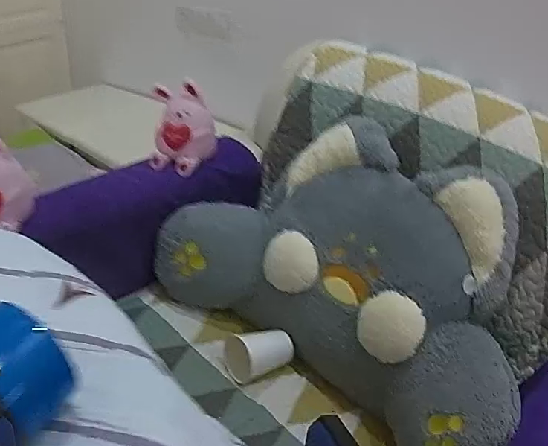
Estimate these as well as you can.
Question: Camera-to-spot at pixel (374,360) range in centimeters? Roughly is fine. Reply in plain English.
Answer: The depth is 59 cm.

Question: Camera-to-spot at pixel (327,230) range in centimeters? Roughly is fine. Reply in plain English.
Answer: I'd say 66 cm.

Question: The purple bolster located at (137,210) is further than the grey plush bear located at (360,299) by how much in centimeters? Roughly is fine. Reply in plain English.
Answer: 11 cm, approximately.

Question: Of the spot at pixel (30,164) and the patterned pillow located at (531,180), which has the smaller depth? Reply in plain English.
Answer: The nearer one is the patterned pillow located at (531,180).

